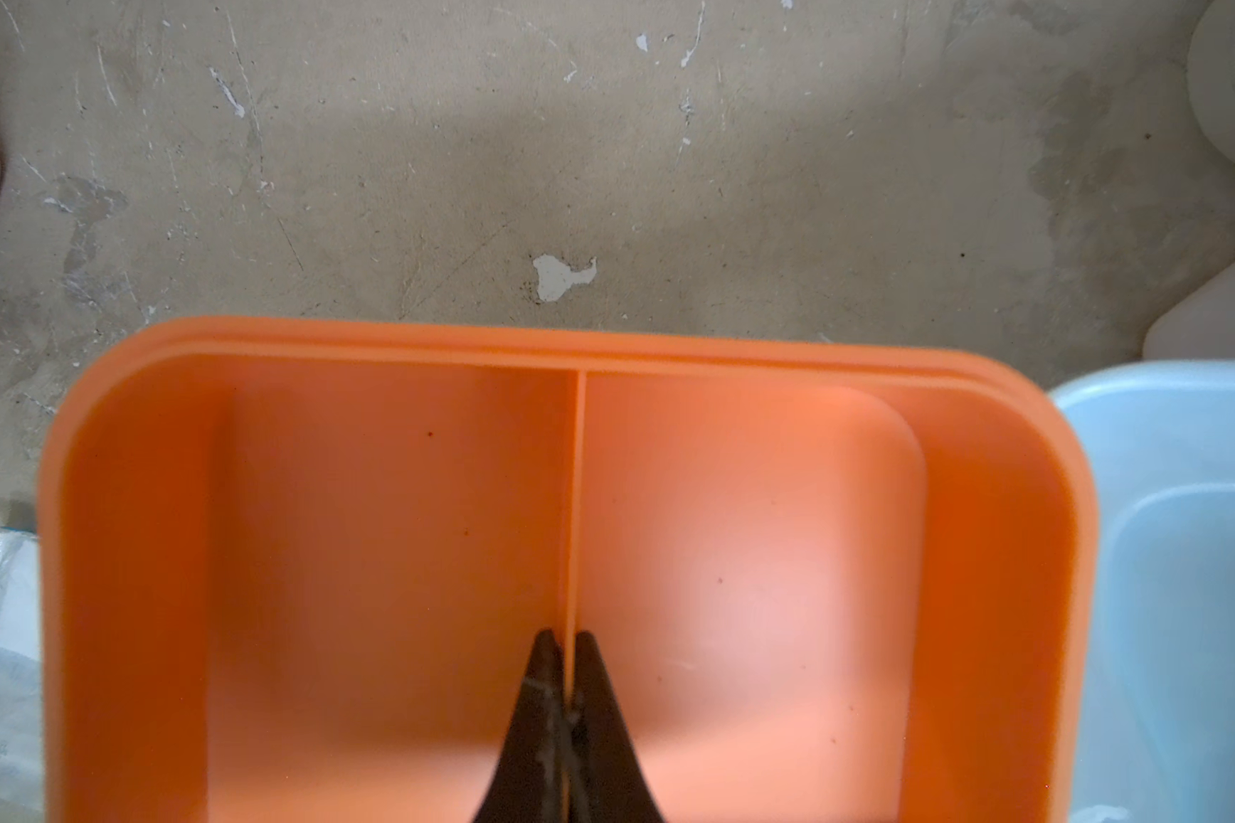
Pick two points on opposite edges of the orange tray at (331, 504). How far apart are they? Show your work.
True size ≈ 16.4 cm
Edge pixels: (43, 569), (1092, 573)
Size in the image = √((1092 − 43)² + (573 − 569)²) = 1049 px
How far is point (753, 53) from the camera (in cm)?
22.7
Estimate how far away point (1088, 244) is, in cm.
23.0
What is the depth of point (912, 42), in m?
0.227
